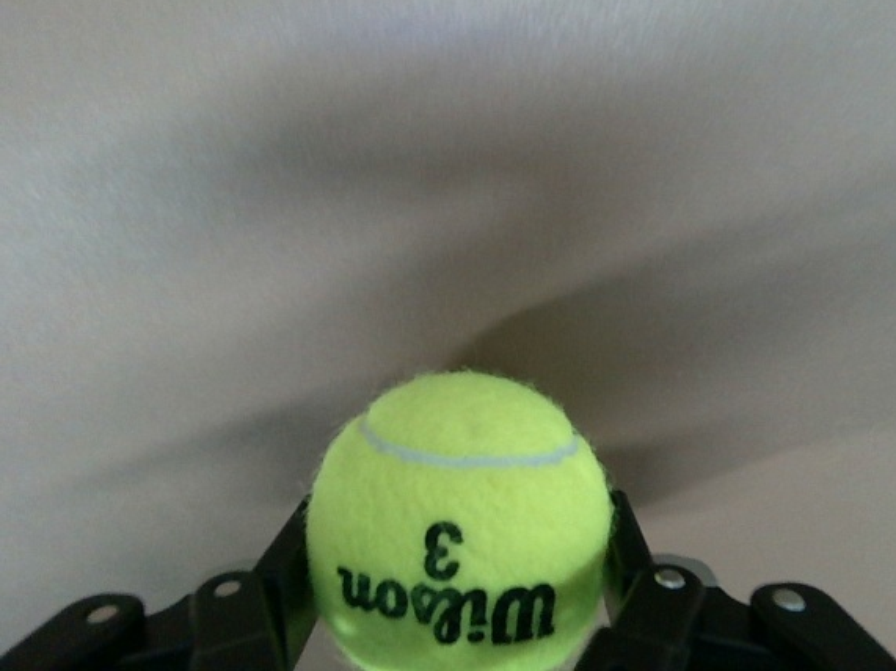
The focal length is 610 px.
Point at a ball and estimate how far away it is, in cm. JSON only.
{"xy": [458, 510], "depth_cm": 11.7}
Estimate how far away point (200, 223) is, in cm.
15.2
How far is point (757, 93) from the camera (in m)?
0.134
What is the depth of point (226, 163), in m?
0.146
